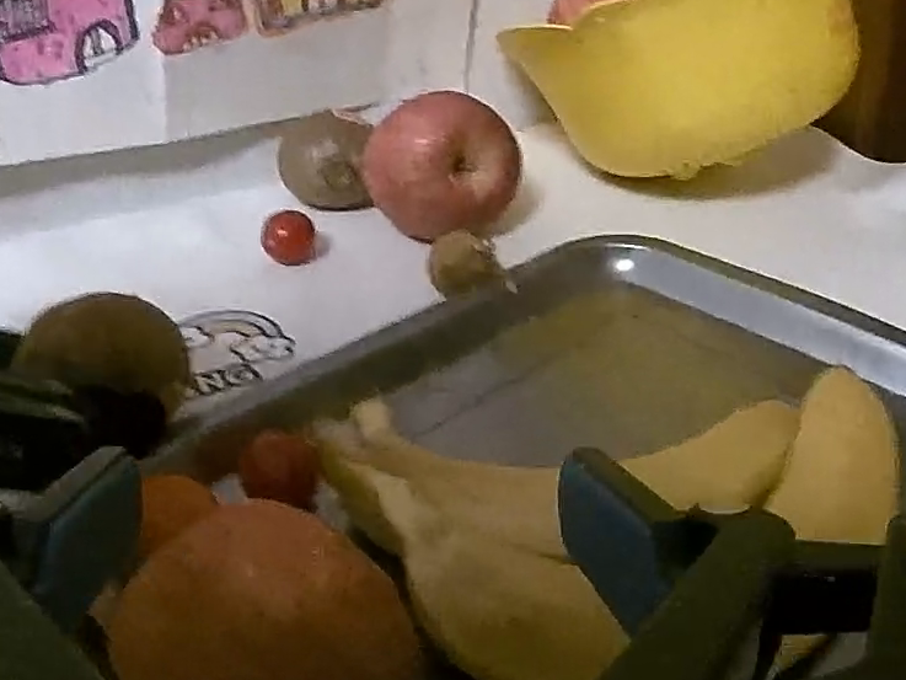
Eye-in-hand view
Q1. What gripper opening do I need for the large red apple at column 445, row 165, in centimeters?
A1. 6.9

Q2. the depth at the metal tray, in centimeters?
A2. 35.2

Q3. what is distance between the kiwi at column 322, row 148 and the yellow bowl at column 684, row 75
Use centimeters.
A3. 17.8

